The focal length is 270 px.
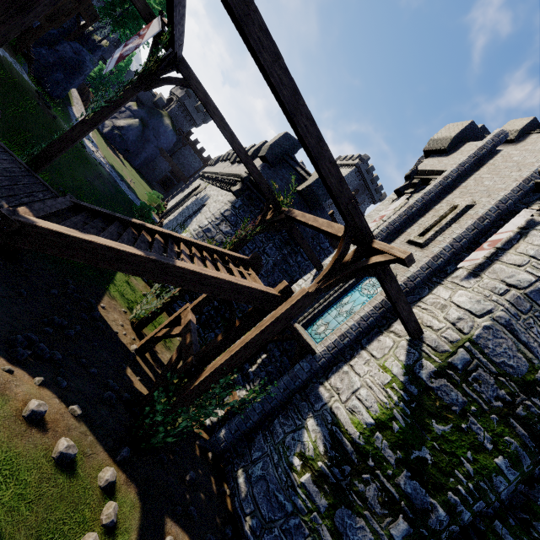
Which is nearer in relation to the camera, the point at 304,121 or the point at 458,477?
the point at 304,121

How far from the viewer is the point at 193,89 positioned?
8.84 metres

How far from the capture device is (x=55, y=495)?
3781 mm

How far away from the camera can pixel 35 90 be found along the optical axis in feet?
49.0

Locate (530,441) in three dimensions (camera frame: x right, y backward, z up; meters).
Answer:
(6.08, -6.30, -4.01)

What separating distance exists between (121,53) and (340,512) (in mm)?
13033

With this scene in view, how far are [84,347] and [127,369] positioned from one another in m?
1.57

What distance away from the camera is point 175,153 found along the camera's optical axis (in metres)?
55.4

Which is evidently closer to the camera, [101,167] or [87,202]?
[87,202]

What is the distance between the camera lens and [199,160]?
57.2 metres

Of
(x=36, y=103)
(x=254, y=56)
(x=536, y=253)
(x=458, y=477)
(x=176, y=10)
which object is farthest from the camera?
(x=36, y=103)

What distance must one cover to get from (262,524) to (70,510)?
16.1 ft

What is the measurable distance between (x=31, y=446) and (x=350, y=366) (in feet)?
23.9

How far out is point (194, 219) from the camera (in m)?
18.2

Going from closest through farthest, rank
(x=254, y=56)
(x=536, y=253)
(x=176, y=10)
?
(x=254, y=56) < (x=176, y=10) < (x=536, y=253)

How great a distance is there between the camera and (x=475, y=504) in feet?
20.6

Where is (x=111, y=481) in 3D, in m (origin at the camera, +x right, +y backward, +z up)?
(-2.67, -4.56, -3.57)

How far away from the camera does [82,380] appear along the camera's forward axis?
6020mm

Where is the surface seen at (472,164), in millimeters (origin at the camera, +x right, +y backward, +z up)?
(8496, -11352, 4452)

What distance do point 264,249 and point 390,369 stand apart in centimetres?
964

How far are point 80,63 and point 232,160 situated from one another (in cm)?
2009

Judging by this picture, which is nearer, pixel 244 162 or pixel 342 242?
pixel 342 242

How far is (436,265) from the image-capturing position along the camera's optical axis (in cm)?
853
